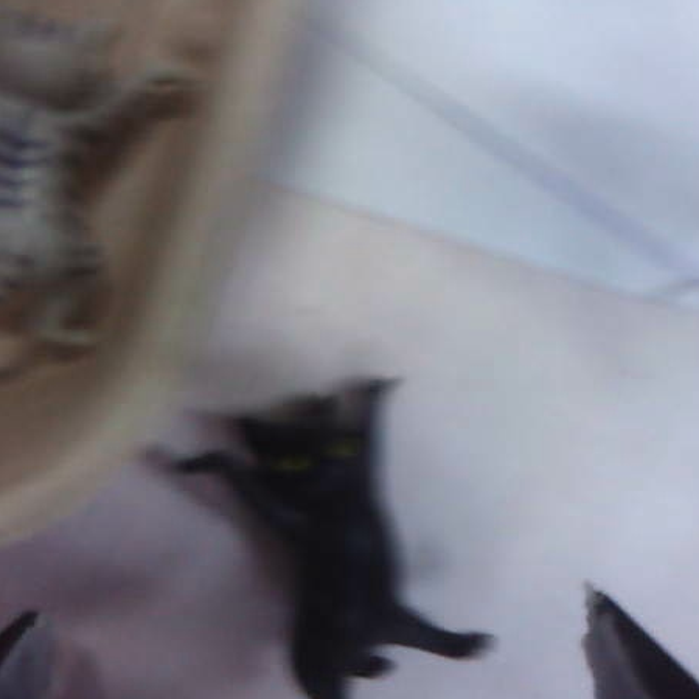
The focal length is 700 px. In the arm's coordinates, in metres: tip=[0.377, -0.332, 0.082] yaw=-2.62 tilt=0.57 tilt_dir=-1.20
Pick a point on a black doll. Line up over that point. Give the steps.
Black doll: pixel (323, 514)
Where the gripper would land: (313, 562)
Gap right in the image ≈ 0.001 m
Gap up in the image ≈ 0.008 m
Image right, in the arm's axes = (cos(yaw), sin(yaw)) = (cos(-2.62), sin(-2.62)) = (-0.867, -0.498)
Image up, in the arm's axes = (-sin(yaw), cos(yaw)) = (0.498, -0.867)
Move = gap right · image right + gap up · image up = 0.001 · (-0.867, -0.498) + 0.008 · (0.498, -0.867) = (0.003, -0.007) m
Goal = tip + move = (0.377, -0.332) + (0.003, -0.007) = (0.380, -0.339) m
Distance to move = √(0.003² + (-0.007)²) = 0.008 m
Lined up already (within 0.02 m)? 0.008 < 0.02, so yes
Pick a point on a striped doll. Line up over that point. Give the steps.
Striped doll: pixel (19, 201)
Where the gripper would land: (313, 562)
Gap right in the image ≈ -0.049 m
Gap up in the image ≈ 0.061 m
Image right, in the arm's axes = (cos(yaw), sin(yaw)) = (cos(-2.62), sin(-2.62)) = (-0.867, -0.498)
Image up, in the arm's axes = (-sin(yaw), cos(yaw)) = (0.498, -0.867)
Move = gap right · image right + gap up · image up = -0.049 · (-0.867, -0.498) + 0.061 · (0.498, -0.867) = (0.073, -0.028) m
Goal = tip + move = (0.377, -0.332) + (0.073, -0.028) = (0.450, -0.360) m
Distance to move = √(0.073² + (-0.028)²) = 0.078 m
Lined up already (within 0.02 m)? 0.078 ≥ 0.02, so no
